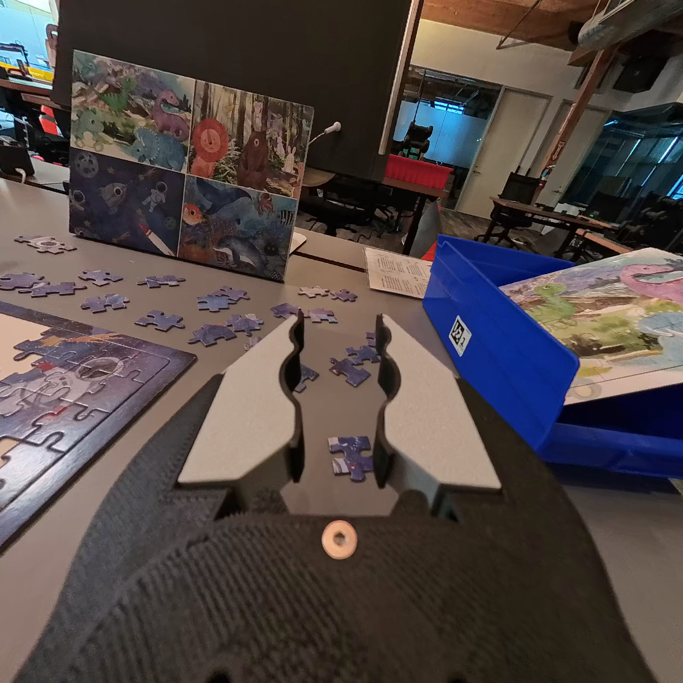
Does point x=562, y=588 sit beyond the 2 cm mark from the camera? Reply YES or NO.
YES
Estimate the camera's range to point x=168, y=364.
24.1 cm
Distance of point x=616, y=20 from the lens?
334.4 cm
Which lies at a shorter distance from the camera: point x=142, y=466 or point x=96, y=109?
Point x=142, y=466
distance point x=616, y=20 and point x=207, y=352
589.0 cm
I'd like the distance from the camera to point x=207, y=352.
26.2 cm
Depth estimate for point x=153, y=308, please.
30.0 cm
